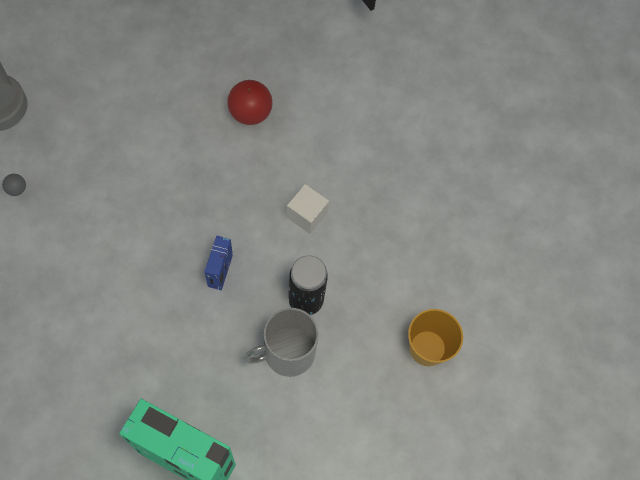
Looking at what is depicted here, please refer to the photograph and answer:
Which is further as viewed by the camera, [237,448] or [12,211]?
[12,211]

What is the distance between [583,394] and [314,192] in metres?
0.574

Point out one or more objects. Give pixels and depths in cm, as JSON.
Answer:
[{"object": "mug", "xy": [287, 342], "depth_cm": 145.9}, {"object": "box", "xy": [176, 444], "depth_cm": 119.7}]

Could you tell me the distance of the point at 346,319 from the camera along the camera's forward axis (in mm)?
1484

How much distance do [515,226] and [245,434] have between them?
609mm

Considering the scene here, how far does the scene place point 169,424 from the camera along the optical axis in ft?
3.961

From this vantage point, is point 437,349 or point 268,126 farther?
point 268,126

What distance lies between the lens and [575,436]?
142.7 centimetres

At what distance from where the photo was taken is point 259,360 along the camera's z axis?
141.9 centimetres

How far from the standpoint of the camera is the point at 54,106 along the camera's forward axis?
161.2 centimetres

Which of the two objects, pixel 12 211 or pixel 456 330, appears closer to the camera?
pixel 456 330

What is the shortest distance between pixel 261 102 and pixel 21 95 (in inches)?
17.44

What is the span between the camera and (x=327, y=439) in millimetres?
1406

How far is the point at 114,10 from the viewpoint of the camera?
1.698 m

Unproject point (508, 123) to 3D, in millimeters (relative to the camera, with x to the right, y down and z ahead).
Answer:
(361, -223, 1645)

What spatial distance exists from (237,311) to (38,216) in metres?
0.397

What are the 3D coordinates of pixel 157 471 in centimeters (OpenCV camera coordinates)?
(-26.0, 37.0, 137.4)

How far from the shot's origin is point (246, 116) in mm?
1562
